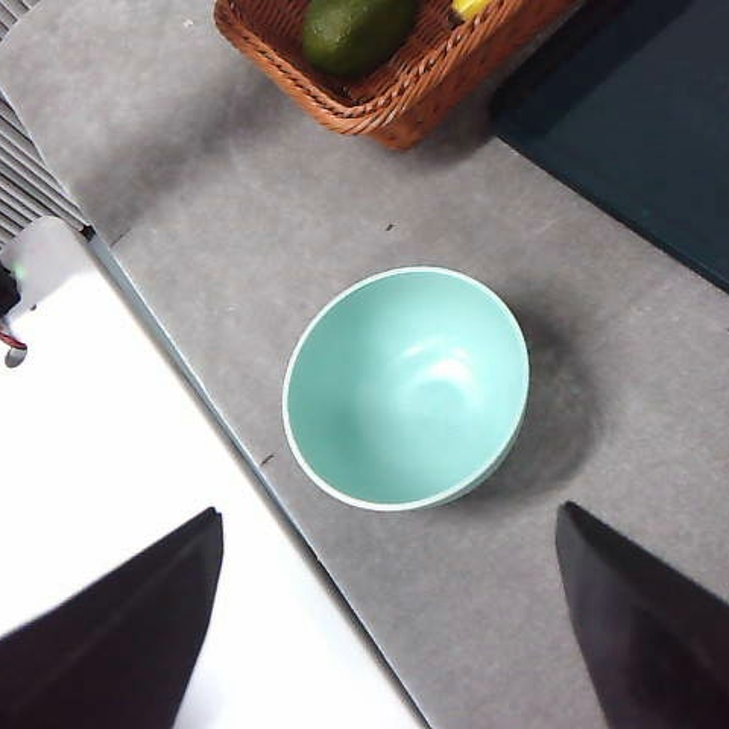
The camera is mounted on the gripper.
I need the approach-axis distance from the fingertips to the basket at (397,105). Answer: 0.294m
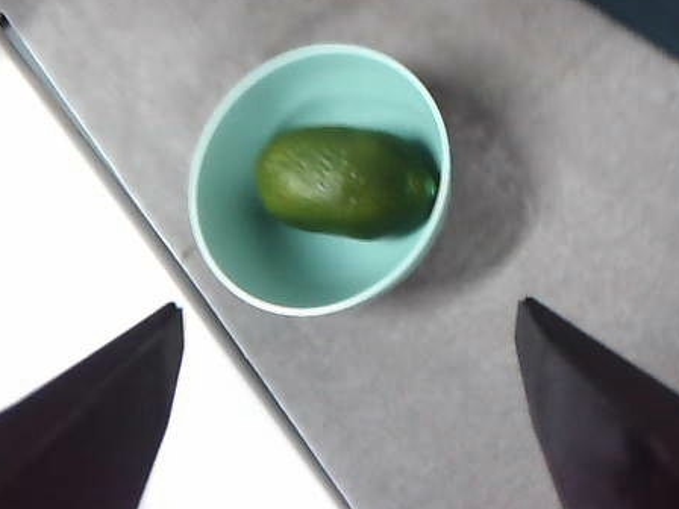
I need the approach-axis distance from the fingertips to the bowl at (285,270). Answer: 0.174m
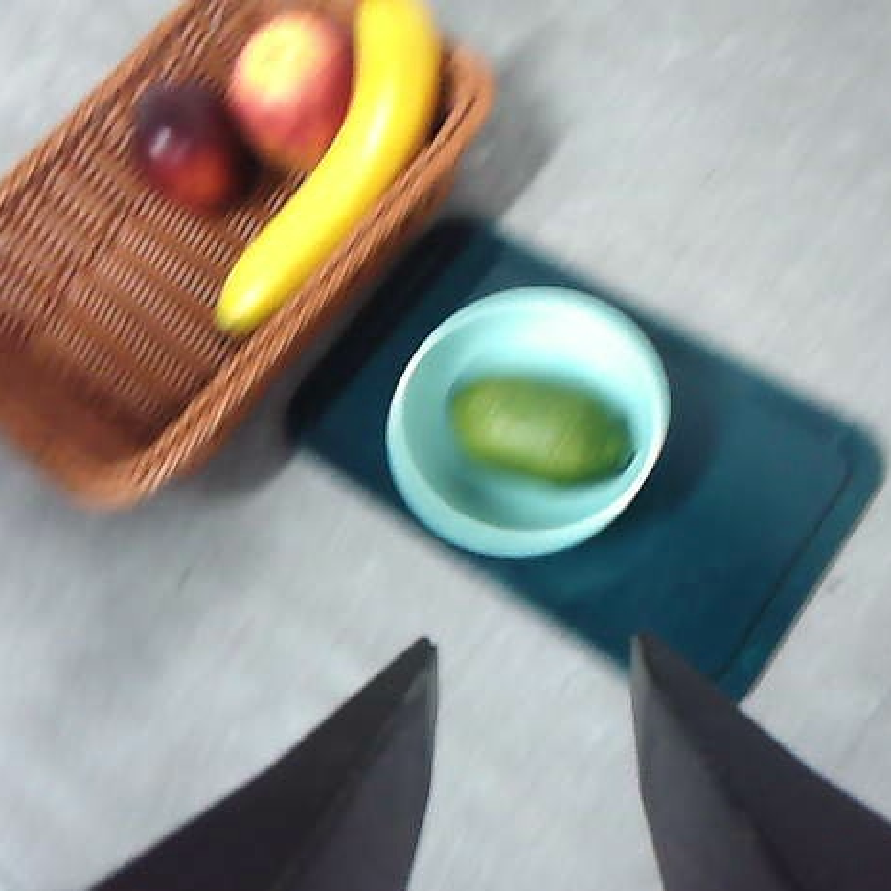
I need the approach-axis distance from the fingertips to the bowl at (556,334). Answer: 0.294m
